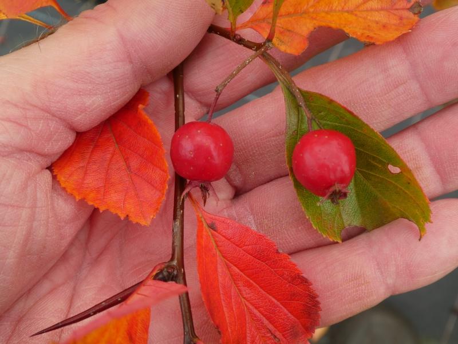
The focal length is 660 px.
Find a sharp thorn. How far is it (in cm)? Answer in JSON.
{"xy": [92, 309], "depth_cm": 17.7}
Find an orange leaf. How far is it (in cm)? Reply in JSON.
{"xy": [118, 164], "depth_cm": 21.5}
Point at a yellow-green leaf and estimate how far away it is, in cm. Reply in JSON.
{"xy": [370, 179], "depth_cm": 20.9}
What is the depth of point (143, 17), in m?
0.221
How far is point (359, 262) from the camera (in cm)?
24.1
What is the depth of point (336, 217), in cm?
21.5
